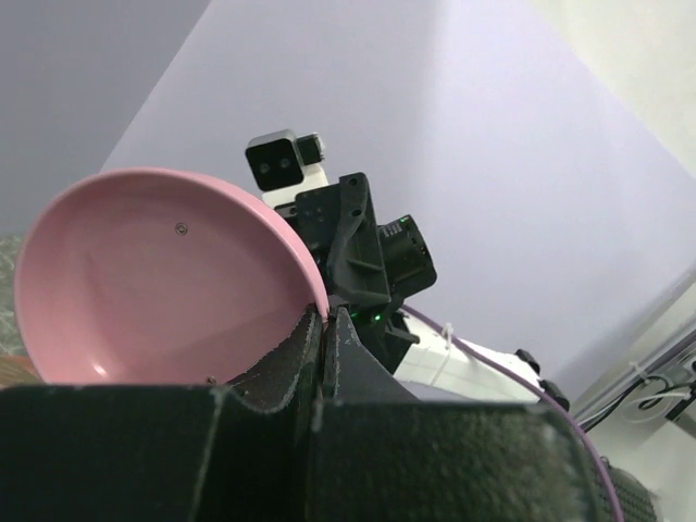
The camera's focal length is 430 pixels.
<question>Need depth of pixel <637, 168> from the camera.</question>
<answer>757 mm</answer>
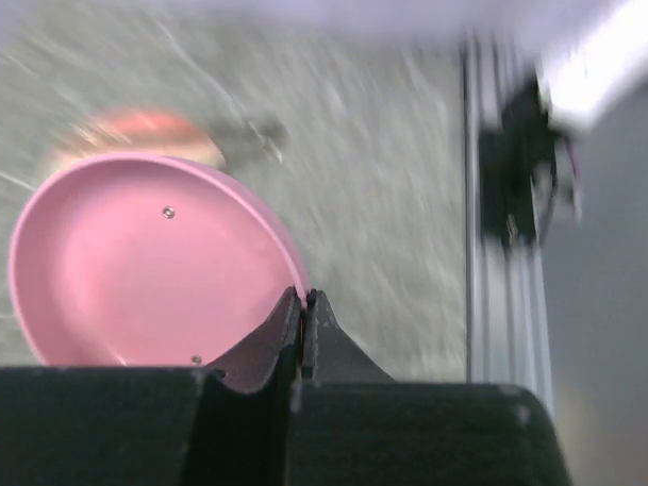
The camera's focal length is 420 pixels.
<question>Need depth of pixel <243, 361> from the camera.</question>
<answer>83 mm</answer>
